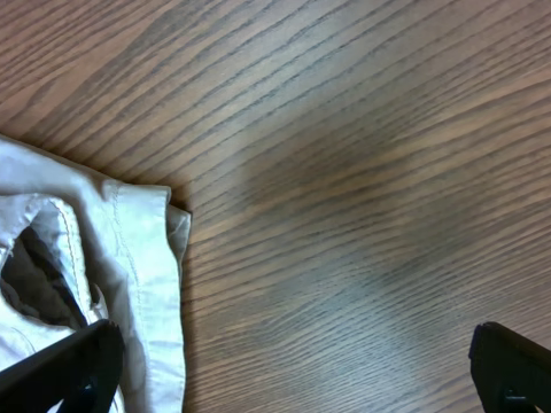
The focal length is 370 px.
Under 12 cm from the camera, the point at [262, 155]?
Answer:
No.
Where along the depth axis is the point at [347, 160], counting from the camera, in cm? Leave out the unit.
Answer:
21.7
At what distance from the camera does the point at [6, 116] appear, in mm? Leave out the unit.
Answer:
235
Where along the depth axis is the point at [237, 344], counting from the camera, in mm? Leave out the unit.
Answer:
255
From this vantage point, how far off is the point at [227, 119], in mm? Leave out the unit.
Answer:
220
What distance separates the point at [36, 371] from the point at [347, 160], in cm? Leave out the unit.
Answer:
18.1
